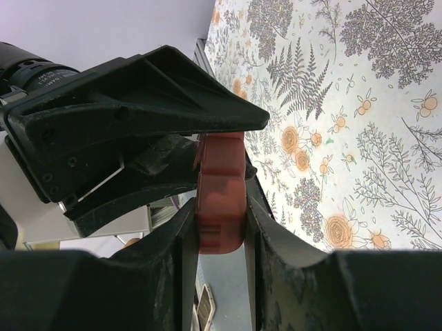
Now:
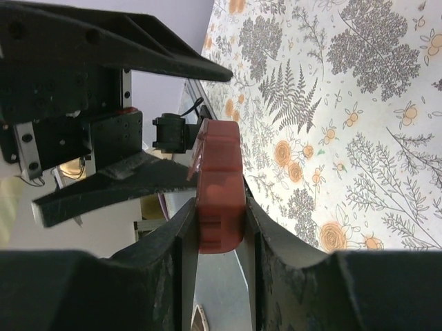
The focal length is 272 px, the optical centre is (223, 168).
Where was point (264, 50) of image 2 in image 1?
[273, 27]
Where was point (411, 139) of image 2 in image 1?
[428, 133]
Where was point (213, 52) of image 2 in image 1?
[220, 28]
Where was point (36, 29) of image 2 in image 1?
moved
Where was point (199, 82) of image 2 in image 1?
[207, 58]
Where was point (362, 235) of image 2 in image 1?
[369, 231]
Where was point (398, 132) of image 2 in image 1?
[415, 124]
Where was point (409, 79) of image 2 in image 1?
[432, 64]
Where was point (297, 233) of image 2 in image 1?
[302, 223]
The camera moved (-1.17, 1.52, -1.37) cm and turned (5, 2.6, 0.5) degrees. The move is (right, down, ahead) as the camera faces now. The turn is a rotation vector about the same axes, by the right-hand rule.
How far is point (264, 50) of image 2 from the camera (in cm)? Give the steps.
Match in image 1: (273, 27)
Lens distortion: small
With the camera's turn undone = (273, 27) rotated by (-5, -2.6, -0.5) degrees = (258, 56)
Disparity in x = 258 − 264 = -6 px, too small to triangulate
Depth ≈ 45.9 cm
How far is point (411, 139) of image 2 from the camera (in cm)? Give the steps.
Match in image 1: (428, 133)
Lens distortion: small
With the camera's turn undone = (428, 133) rotated by (-5, -2.6, -0.5) degrees = (408, 156)
Disparity in y = 156 − 139 = 17 px
Pixels from centre = 156 − 168 = -12 px
Depth = (focal length × move down − pixels from centre × move ahead) ÷ disparity = (272 × 1.52 − (-12) × (-1.37)) ÷ 17 = (413.44 − 16.44) ÷ 17 = 397 ÷ 17 = 23.4 cm
